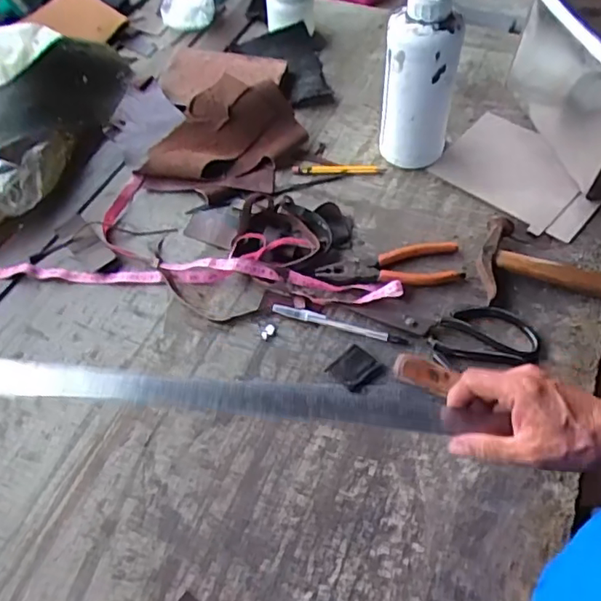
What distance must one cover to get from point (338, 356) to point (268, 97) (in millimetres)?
400

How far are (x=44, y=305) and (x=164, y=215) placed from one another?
0.624 feet

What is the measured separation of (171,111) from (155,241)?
0.242 meters

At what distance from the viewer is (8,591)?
1.641 feet

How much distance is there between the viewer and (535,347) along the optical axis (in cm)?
60.6

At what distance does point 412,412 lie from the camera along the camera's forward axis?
478mm

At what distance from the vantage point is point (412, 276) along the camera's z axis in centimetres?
66.3

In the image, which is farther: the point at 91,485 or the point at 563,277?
the point at 563,277

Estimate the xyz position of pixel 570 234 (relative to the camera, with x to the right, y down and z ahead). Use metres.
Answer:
(0.331, -0.081, 0.700)

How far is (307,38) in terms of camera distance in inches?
38.11

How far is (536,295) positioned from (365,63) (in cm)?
50.3

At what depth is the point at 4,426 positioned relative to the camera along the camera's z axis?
0.591m

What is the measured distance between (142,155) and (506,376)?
1.950 feet

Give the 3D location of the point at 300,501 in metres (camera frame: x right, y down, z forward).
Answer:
(0.000, 0.187, 0.530)

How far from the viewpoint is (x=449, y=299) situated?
659 millimetres

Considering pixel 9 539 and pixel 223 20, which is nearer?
pixel 9 539

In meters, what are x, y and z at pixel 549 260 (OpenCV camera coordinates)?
(0.291, -0.046, 0.669)

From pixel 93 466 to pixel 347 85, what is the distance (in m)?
0.664

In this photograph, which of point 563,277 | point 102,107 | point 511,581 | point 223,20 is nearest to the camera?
point 511,581

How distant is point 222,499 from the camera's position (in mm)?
531

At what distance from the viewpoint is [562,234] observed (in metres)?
0.699

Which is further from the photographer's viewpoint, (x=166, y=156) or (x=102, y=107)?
(x=102, y=107)

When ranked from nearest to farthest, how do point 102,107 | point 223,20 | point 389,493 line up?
1. point 389,493
2. point 102,107
3. point 223,20
